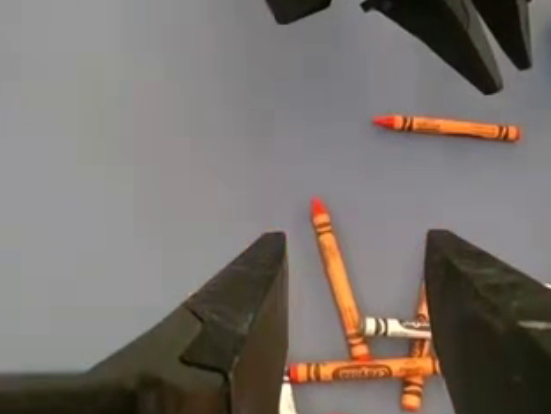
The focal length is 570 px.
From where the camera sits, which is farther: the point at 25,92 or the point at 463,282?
the point at 25,92

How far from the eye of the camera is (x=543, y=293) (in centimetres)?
7.7

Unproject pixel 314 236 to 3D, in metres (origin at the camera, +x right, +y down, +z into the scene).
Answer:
(0.022, 0.016, 0.319)

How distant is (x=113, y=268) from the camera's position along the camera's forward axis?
11.98 inches

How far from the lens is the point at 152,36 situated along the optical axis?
368 mm

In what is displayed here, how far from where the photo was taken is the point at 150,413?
3.9cm

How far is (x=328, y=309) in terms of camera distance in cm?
30.3

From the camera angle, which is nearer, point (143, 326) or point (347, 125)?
point (143, 326)

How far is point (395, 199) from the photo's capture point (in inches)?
13.03

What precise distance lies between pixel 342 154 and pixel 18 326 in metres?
0.196

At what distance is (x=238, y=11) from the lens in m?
0.381

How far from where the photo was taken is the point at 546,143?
354mm

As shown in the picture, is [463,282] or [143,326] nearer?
[463,282]

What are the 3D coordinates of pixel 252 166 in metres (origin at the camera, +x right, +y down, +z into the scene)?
(-0.013, -0.024, 0.334)

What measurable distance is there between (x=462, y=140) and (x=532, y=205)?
2.25 inches

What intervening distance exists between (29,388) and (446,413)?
0.283 m

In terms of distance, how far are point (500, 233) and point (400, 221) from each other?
59mm

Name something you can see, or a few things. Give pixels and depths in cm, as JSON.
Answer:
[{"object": "lone orange crayon", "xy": [448, 129], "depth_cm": 34.6}]
